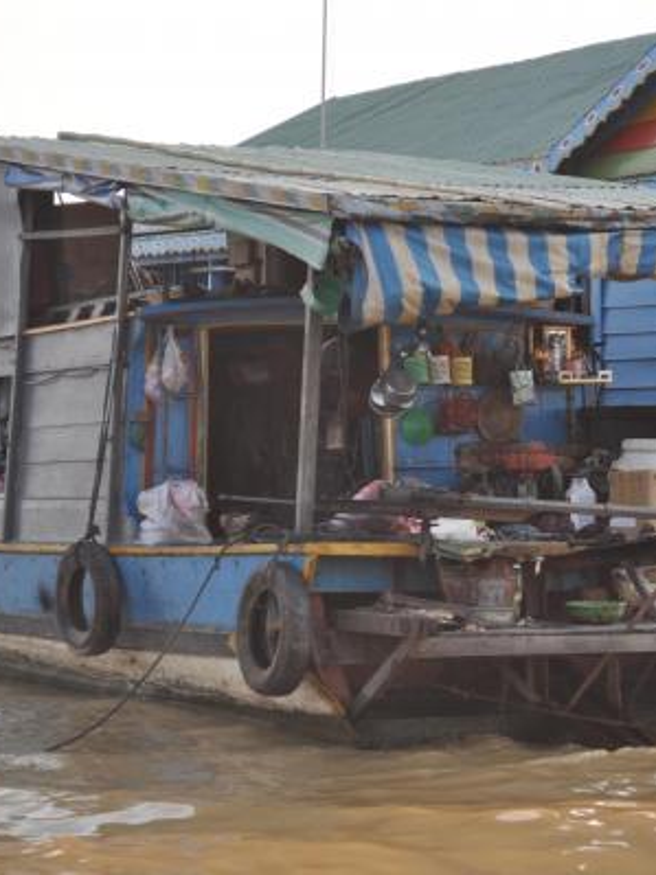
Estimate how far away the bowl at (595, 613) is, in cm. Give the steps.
Edges: (564, 611), (625, 611)
Physical size ≈ 32.3 cm
Apparent size = 625 − 564 = 61 px
Focal length ≈ 1780 px
Distance from the camera = focal length × physical size / apparent size = 1780 × 32.3 / 61 = 942.5 cm
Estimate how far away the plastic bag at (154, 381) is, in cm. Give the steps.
Edges: (153, 355), (159, 402)
Physical size ≈ 29.7 cm
Apparent size = √((159 − 153)² + (402 − 355)²) = 47 px
Distance from the camera = focal length × physical size / apparent size = 1780 × 29.7 / 47 = 1124.8 cm
